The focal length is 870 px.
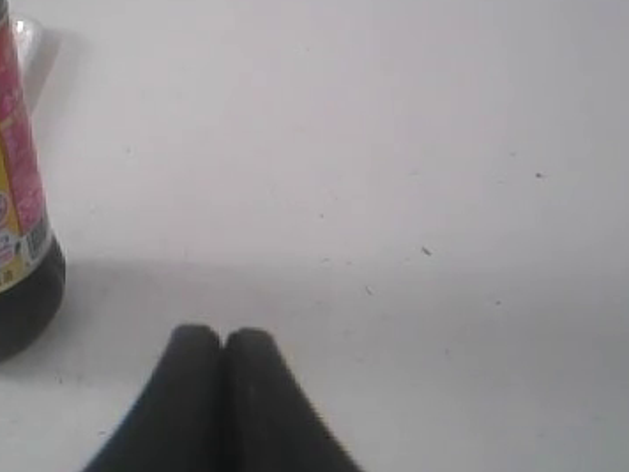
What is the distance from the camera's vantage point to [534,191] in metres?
0.408

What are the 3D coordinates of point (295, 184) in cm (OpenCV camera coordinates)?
(-0.9, -2.4, 40.7)

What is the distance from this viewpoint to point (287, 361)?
0.326 metres

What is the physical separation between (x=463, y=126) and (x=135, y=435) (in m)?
0.378

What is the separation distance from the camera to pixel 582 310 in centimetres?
35.2

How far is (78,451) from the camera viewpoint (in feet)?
0.961

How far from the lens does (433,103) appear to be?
463mm

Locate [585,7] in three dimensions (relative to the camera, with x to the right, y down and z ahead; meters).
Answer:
(0.165, -0.141, 0.549)

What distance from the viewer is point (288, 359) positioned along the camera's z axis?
327 millimetres

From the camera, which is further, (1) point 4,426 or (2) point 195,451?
(1) point 4,426

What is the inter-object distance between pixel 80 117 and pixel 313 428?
0.385 meters

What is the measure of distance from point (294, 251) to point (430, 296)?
0.192 feet

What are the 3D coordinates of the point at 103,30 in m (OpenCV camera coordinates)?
(-0.130, -0.127, 0.522)

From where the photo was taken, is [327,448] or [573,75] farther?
[573,75]

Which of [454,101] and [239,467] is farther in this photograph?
[454,101]

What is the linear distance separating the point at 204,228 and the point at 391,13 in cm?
23.0

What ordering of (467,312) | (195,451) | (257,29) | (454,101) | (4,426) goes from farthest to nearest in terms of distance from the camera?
(257,29) → (454,101) → (467,312) → (4,426) → (195,451)

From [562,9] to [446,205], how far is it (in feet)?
0.709

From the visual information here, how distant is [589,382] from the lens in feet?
1.067

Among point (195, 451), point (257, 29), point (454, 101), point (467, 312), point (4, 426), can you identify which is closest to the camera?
point (195, 451)

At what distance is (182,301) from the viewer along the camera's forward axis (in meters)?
0.348

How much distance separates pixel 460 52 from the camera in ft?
1.656

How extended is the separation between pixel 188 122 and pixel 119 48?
0.094 m
